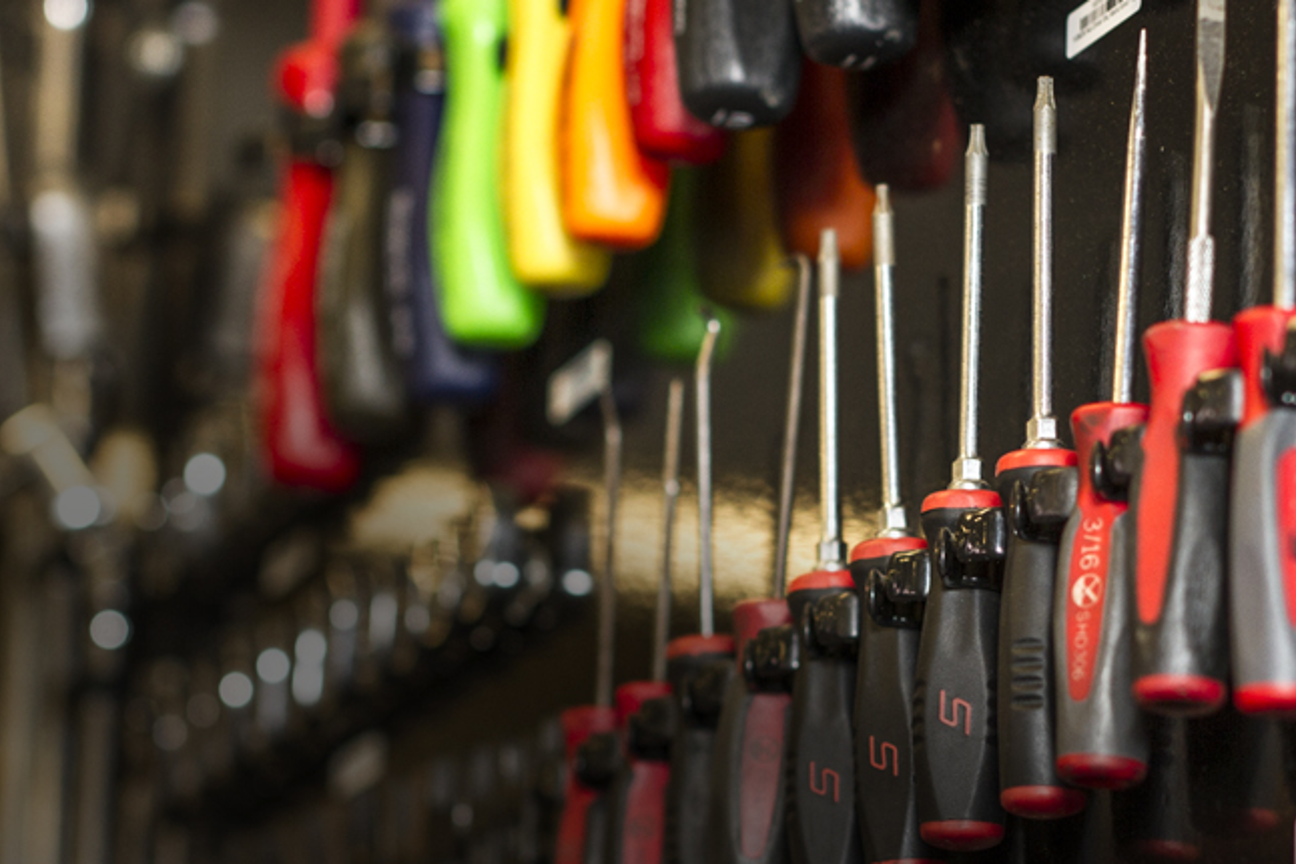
At its longest, the screwdriver @ (1102, 540) measures roughly 0.22 metres.
Seen from the camera, the screwdriver @ (1102, 540) lies at a depth of 1.05 metres.
